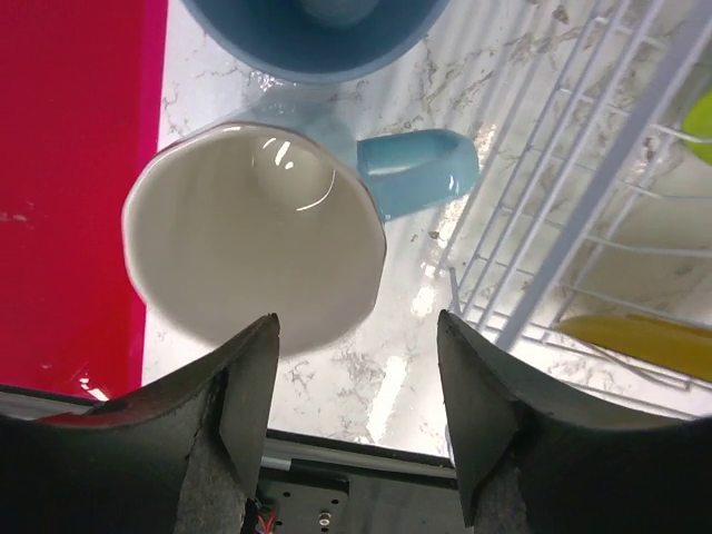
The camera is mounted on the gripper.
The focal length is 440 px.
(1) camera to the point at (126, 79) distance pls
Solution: Approx. 213 mm
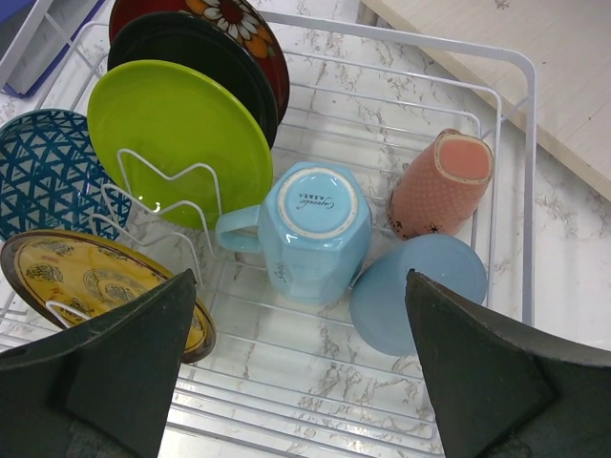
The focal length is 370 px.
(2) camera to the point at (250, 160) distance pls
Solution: Approx. 286 mm
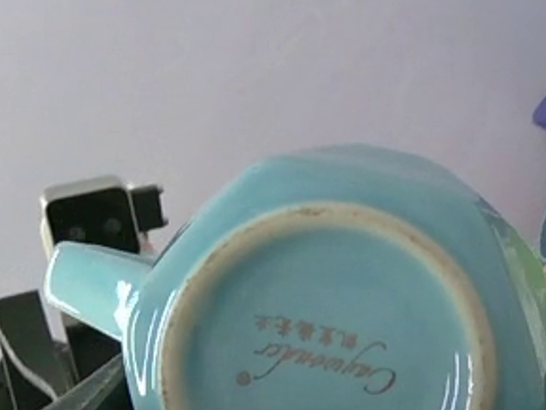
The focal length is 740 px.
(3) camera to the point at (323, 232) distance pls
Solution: Approx. 103 mm
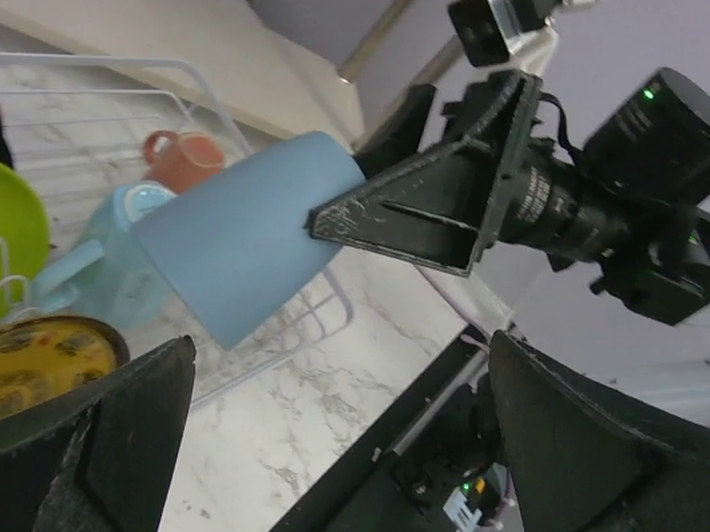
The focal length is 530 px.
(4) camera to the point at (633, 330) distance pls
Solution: Approx. 759 mm
